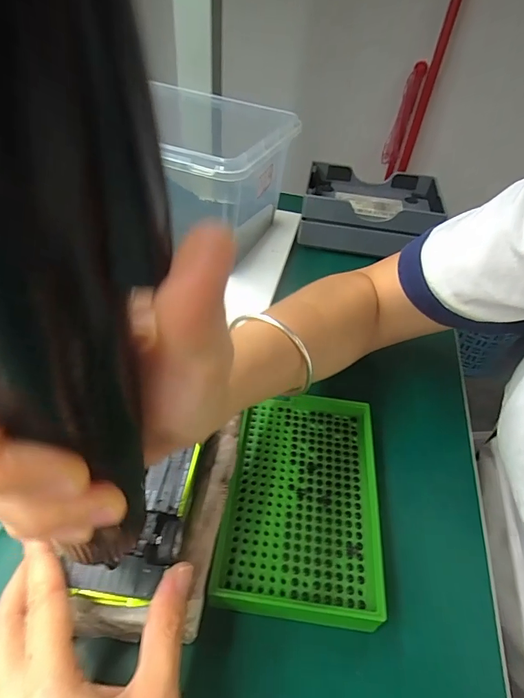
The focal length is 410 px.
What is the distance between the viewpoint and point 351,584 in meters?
0.226

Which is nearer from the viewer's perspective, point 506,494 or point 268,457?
point 268,457

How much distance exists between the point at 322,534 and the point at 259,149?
30.9cm

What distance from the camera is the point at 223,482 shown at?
0.787ft

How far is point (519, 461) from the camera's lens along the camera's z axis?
0.786 ft

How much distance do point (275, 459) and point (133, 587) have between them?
0.386 feet

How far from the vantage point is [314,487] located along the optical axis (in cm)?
26.4

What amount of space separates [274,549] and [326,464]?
6.6cm

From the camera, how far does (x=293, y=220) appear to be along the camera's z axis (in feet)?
1.722

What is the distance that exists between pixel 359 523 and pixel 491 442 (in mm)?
222

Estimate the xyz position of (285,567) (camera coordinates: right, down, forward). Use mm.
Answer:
(13, 121, 230)

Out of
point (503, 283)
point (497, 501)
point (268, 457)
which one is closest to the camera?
point (503, 283)

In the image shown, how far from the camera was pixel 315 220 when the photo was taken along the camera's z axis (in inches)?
18.19

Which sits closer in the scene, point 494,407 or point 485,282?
point 485,282

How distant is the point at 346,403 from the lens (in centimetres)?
30.2

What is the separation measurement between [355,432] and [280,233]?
0.940ft

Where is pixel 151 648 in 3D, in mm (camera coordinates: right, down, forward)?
(-46, 124, 172)

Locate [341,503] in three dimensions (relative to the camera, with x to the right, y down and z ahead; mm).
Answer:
(49, 96, 258)

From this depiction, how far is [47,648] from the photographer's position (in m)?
0.159

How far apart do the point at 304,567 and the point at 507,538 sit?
0.209 meters

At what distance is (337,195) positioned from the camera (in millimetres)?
505

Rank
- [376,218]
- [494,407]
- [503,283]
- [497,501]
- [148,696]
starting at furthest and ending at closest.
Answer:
1. [494,407]
2. [376,218]
3. [497,501]
4. [503,283]
5. [148,696]

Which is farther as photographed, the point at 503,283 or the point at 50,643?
the point at 503,283
